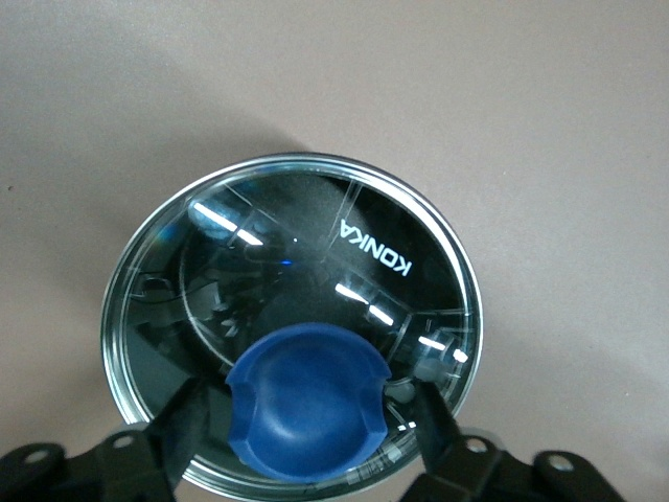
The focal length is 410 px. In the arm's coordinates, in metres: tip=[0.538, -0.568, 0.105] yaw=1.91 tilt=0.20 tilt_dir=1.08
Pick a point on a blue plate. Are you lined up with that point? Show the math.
Blue plate: pixel (307, 384)
Going straight down, the gripper lands at: (312, 408)
Error right in the picture ≈ -0.003 m
Error up in the picture ≈ 0.022 m
Picture right, in the arm's axes = (cos(yaw), sin(yaw)) = (cos(1.91), sin(1.91)) = (-0.333, 0.943)
Picture up, in the arm's axes = (-sin(yaw), cos(yaw)) = (-0.943, -0.333)
Move = error right · picture right + error up · picture up = -0.003 · (-0.333, 0.943) + 0.022 · (-0.943, -0.333) = (-0.020, -0.010) m
New position = tip + move = (0.538, -0.568) + (-0.020, -0.010) = (0.518, -0.578) m
Distance to move = √((-0.020)² + (-0.010)²) = 0.022 m
Lined up (within 0.02 m)? 0.022 ≥ 0.02, so no
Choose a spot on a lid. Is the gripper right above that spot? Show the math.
Lid: pixel (275, 243)
Going straight down, the gripper lands at: (312, 408)
Error right in the picture ≈ -0.013 m
Error up in the picture ≈ 0.054 m
Picture right, in the arm's axes = (cos(yaw), sin(yaw)) = (cos(1.91), sin(1.91)) = (-0.333, 0.943)
Picture up, in the arm's axes = (-sin(yaw), cos(yaw)) = (-0.943, -0.333)
Move = error right · picture right + error up · picture up = -0.013 · (-0.333, 0.943) + 0.054 · (-0.943, -0.333) = (-0.047, -0.030) m
New position = tip + move = (0.538, -0.568) + (-0.047, -0.030) = (0.491, -0.598) m
Distance to move = √((-0.047)² + (-0.030)²) = 0.056 m
Lined up (within 0.02 m)? 0.056 ≥ 0.02, so no
